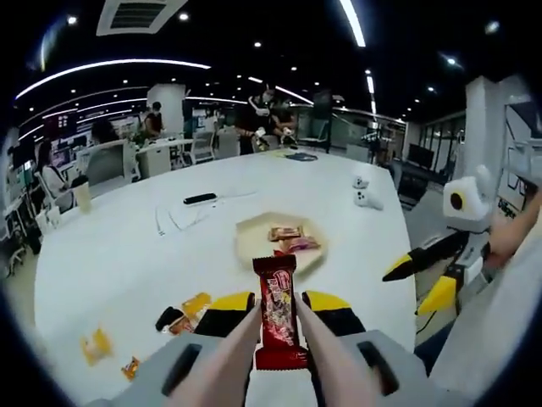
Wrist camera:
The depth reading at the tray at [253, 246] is 38.8 cm.
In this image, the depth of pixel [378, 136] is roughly 434.6 cm.
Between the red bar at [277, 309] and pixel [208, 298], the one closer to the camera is the red bar at [277, 309].
